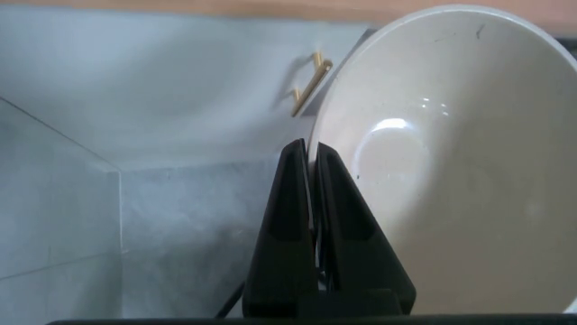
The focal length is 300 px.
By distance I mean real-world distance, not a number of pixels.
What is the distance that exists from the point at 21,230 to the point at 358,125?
45.9cm

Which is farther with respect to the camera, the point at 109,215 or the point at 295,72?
the point at 109,215

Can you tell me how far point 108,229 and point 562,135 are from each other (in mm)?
839

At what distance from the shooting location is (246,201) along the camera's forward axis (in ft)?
3.05

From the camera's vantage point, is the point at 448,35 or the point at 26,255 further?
the point at 26,255

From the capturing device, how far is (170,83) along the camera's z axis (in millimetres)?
298

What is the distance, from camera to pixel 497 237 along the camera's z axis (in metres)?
0.16

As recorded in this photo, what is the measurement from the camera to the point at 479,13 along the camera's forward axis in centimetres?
12.8

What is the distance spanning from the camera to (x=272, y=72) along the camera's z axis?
30.5cm

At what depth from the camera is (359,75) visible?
13.8 cm

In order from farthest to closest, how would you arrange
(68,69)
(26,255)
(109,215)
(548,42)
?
(109,215)
(26,255)
(68,69)
(548,42)

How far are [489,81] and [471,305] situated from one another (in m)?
0.12

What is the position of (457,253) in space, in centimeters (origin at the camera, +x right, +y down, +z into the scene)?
(9.6, 4.9, 16.5)

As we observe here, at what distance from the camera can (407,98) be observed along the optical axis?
0.548 feet

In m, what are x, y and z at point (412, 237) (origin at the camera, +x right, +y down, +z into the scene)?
(0.074, 0.042, 0.173)

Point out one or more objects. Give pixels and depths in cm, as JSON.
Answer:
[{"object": "gold handle", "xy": [313, 84], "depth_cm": 33.2}]

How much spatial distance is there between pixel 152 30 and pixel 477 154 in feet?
0.76

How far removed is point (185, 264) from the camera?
86.3 cm
